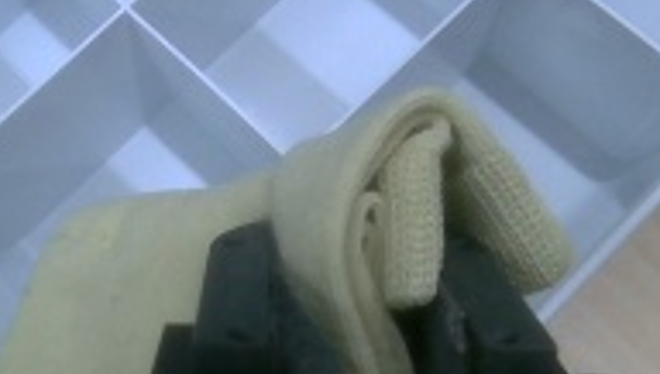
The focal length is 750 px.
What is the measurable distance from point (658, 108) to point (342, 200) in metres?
0.138

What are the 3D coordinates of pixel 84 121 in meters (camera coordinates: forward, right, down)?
(0.212, -0.071, -0.019)

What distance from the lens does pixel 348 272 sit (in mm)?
86

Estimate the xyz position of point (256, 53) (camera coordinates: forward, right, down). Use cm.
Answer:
(24.5, -2.5, -4.3)

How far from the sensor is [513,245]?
3.87 inches

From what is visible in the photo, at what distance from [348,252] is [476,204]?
2.1cm

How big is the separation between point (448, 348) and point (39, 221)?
0.184 meters

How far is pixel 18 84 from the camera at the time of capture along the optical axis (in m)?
0.245

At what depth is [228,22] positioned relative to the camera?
23.6 centimetres

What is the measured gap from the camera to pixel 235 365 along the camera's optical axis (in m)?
0.071

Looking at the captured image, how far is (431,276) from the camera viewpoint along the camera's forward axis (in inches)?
3.39

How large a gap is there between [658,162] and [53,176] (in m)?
0.165

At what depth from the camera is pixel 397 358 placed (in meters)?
0.088

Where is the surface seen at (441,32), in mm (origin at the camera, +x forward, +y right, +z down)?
(190, 27, -38)

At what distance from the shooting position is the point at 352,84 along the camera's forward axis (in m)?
0.241

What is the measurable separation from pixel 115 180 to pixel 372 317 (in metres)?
0.167

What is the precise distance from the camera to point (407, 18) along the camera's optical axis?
0.246m

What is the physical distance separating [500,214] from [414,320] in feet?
0.063
